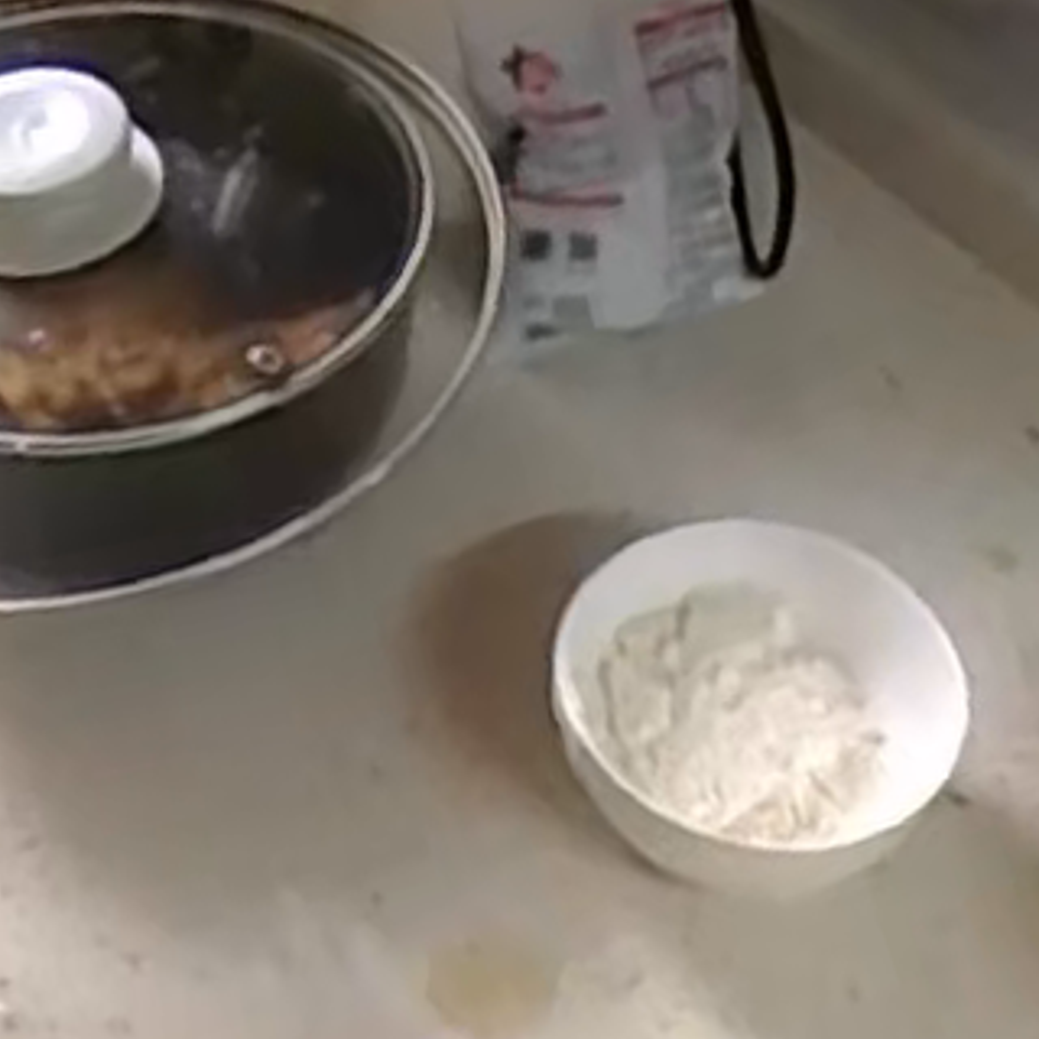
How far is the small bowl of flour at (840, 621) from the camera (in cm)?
67.1
